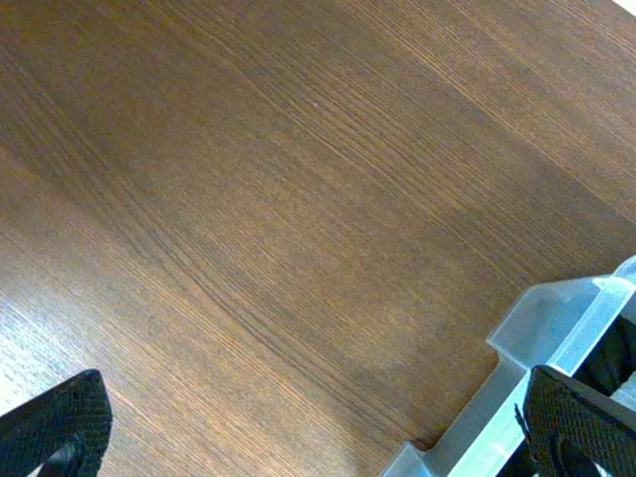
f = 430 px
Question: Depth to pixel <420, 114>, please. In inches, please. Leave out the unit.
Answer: 14.4

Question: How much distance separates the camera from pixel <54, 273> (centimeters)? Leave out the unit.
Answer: 36.0

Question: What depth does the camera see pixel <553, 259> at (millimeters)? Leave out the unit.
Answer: 354

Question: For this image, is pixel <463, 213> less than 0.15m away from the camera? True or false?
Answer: False

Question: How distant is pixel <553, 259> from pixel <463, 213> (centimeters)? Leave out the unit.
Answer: 8.3

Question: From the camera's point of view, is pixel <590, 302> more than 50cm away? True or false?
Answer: False

